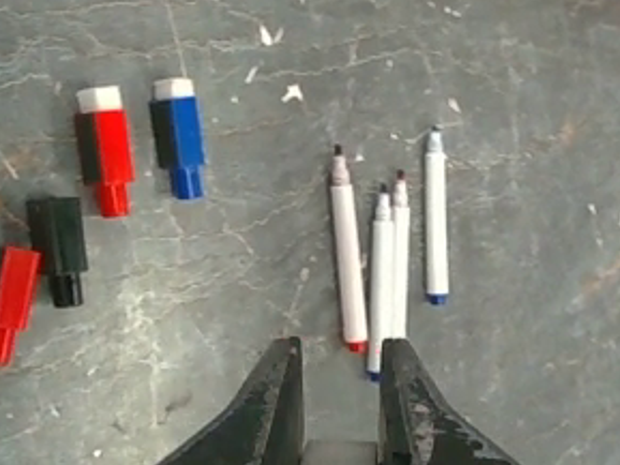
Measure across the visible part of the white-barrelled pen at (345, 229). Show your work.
Real span ≈ 8.7 cm
Edge pixels: (339, 146), (356, 351)
Span in pixels = √((356 - 339)² + (351 - 146)²) = 206 px
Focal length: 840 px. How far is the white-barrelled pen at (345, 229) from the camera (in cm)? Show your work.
Distance from the camera = focal length · real span / span in pixels = 840 · 8.7 / 206 = 35.5 cm
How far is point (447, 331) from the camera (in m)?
0.42
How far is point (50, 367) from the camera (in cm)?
25.9
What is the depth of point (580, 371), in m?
0.53
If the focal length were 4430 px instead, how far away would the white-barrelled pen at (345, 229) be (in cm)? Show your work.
Distance from the camera = focal length · real span / span in pixels = 4430 · 8.7 / 206 = 187.1 cm
